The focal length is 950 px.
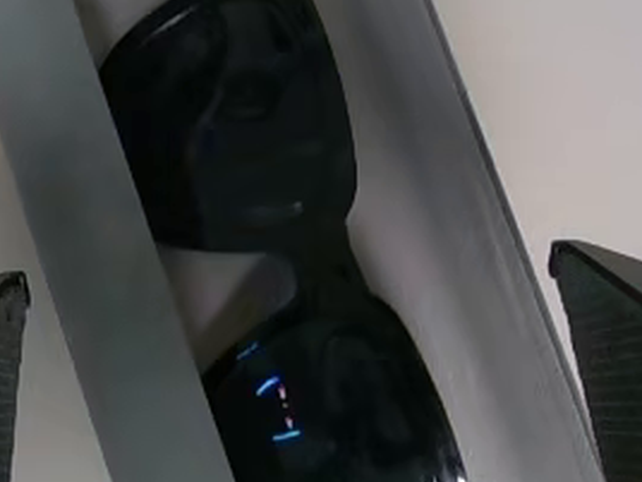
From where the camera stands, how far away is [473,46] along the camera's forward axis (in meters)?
0.24

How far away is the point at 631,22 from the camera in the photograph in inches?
10.19

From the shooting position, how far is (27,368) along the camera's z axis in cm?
19.4

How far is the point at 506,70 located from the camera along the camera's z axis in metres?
0.24

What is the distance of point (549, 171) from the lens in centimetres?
24.3

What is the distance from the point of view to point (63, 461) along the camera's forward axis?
193 mm

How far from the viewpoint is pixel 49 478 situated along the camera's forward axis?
191 mm

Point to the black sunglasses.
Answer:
(343, 425)
